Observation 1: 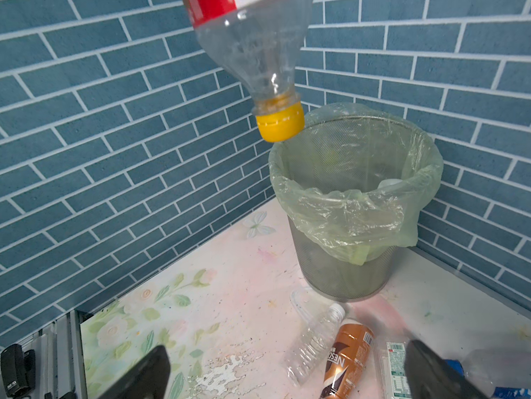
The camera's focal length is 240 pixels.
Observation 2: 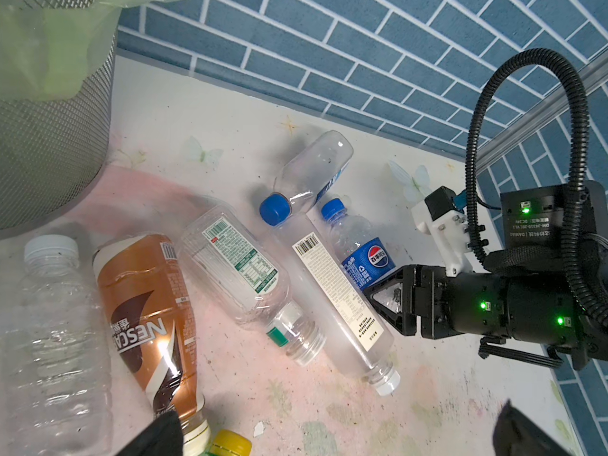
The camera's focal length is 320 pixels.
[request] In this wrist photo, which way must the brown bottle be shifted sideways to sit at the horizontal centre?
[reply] right
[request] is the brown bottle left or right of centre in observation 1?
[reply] right
